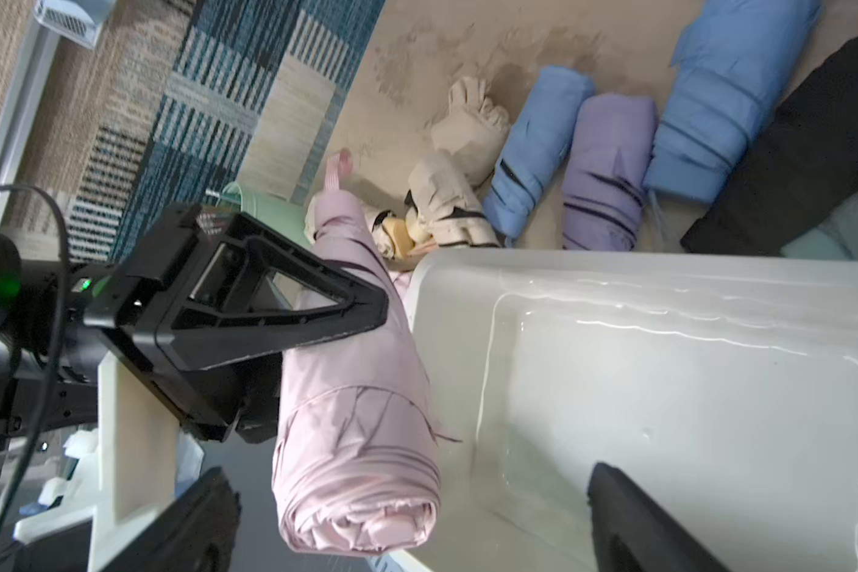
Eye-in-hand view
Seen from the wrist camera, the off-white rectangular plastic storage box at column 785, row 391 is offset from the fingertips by 25.2 cm right.
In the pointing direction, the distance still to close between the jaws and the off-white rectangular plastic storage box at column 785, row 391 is 15.1 cm.
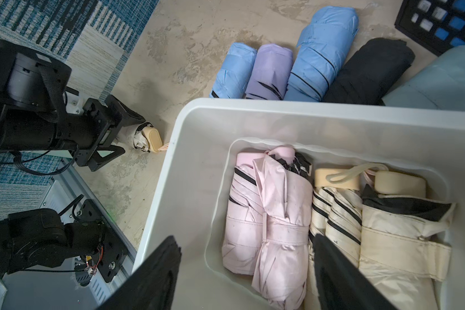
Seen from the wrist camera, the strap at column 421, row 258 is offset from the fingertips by 16.5 cm right.
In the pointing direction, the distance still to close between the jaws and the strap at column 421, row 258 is 5.2 cm.
